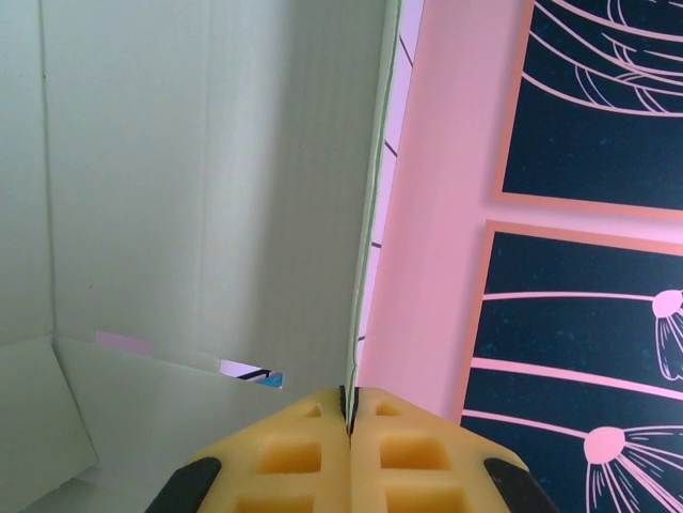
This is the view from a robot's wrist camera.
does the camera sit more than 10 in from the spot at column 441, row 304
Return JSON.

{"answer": true}

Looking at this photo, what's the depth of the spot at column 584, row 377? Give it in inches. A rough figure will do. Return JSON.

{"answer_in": 16}

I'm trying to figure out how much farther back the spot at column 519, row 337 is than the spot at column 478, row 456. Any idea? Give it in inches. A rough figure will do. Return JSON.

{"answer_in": 15}

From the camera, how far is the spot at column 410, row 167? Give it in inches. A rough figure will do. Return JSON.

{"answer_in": 19}

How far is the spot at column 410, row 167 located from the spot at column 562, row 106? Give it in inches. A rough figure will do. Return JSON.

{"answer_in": 7}

